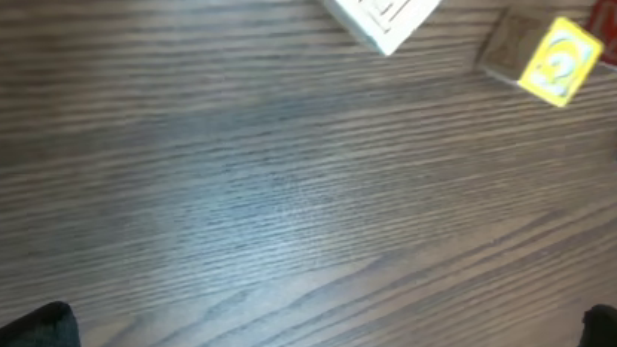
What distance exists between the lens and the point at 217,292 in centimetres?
22.7

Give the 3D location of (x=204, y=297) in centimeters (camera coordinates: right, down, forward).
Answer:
(-4.8, 5.7, 22.6)

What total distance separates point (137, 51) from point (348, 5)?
76mm

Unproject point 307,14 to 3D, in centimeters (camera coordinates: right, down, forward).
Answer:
(-0.1, -6.0, 18.1)

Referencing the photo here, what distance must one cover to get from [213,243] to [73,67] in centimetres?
9.1

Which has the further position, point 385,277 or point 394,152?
point 385,277

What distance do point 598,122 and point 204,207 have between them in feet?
0.678

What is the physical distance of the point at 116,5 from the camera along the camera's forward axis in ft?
0.531

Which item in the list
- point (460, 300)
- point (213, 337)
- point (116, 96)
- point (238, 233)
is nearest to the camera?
point (116, 96)

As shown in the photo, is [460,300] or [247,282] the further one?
[460,300]

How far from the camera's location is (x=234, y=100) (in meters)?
0.188

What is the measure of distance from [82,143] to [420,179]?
0.148 metres

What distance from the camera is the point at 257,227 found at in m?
0.218

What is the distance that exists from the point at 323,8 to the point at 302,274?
0.410 feet

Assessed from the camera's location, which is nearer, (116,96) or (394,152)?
(116,96)

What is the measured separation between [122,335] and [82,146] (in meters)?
0.093

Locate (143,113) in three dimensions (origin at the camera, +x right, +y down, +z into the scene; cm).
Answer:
(-6.1, -2.2, 18.1)

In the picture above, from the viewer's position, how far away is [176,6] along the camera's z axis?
0.549 feet

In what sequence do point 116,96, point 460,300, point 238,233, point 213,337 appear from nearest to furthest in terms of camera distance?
point 116,96 < point 238,233 < point 213,337 < point 460,300

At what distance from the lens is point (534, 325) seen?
31.4 centimetres

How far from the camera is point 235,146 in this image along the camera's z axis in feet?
0.647

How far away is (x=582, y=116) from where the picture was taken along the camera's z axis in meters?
0.245

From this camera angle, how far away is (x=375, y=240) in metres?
0.241
